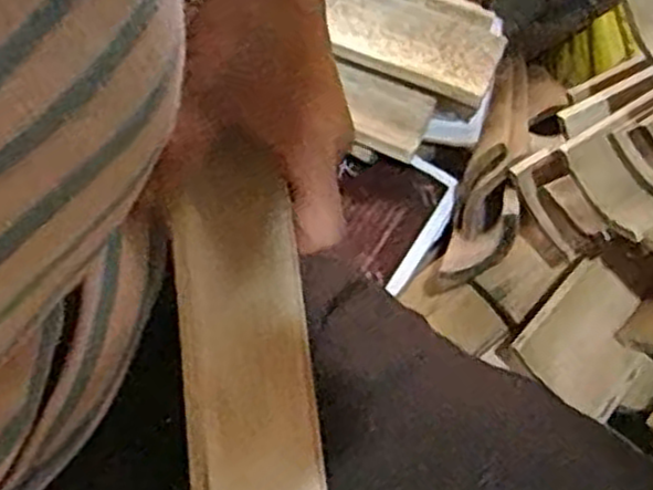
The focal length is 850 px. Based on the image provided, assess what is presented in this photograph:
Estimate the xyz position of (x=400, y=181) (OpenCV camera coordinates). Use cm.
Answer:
(5.6, -4.7, 63.7)

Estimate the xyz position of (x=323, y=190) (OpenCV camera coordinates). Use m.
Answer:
(-0.001, -0.024, 0.374)

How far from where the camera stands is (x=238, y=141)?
0.357m

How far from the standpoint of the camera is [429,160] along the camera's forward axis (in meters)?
0.654

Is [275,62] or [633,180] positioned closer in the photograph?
[275,62]

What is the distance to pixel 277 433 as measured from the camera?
1.095 feet

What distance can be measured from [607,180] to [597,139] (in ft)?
0.081

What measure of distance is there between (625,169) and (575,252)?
0.282 feet

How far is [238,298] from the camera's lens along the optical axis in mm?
347

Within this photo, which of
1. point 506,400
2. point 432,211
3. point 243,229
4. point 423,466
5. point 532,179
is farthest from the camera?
point 432,211

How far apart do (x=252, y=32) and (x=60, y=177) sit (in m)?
0.165

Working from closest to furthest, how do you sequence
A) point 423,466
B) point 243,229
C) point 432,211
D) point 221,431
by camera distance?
point 221,431 → point 243,229 → point 423,466 → point 432,211

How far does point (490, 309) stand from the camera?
0.609 m

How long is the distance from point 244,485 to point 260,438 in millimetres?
19

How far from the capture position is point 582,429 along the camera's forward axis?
1.494 ft

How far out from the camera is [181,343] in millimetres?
323

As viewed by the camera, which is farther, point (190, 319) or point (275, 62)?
point (275, 62)

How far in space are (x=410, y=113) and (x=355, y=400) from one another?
0.954 ft

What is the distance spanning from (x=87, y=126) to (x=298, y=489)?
17.6cm

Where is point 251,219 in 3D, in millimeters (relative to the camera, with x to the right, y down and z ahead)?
(-31, -11, 361)

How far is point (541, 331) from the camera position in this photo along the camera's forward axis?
0.521 meters

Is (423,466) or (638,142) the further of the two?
(638,142)

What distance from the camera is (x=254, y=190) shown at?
0.364 meters
